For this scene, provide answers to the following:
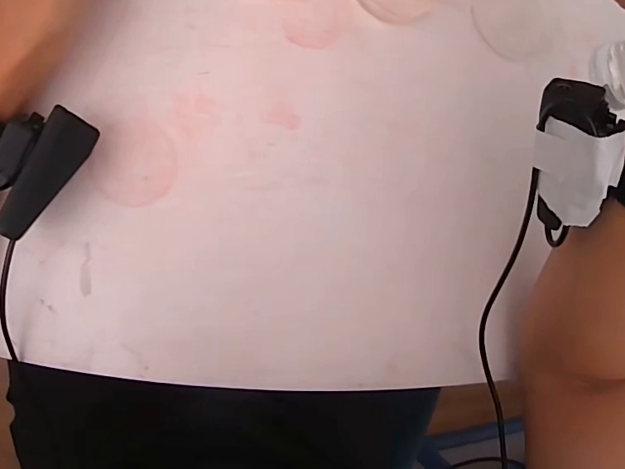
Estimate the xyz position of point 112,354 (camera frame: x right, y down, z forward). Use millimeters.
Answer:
(-115, 74, 279)

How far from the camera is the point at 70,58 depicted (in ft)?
0.85

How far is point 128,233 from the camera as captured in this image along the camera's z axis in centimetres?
27.6

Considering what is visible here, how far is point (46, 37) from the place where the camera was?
0.665 ft

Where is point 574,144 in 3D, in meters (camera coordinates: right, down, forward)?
(0.117, -0.035, 0.203)

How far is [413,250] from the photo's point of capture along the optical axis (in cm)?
32.6

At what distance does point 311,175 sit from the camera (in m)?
0.30

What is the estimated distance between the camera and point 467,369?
34.3 centimetres

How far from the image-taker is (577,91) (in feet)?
0.67

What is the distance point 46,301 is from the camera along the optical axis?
26.6 centimetres

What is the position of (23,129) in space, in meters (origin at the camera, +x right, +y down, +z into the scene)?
(-0.133, -0.044, 0.203)

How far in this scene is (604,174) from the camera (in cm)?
19.6
